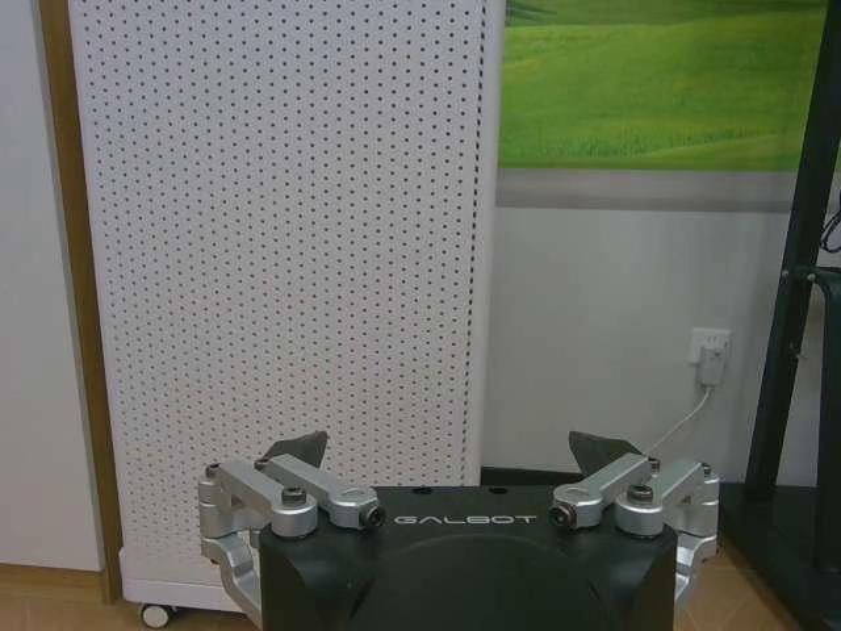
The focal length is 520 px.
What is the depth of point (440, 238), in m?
0.657
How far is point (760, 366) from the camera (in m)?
1.159
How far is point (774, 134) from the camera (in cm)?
105.9
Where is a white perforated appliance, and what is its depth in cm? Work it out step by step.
Location: (277, 263)
Edges: (99, 290), (485, 290)
Apparent size = 485 - 99 = 386 px
Actual size: about 53.6 cm
Depth = focal length * actual size / apparent size = 520 * 53.6 / 386 = 72.2 cm
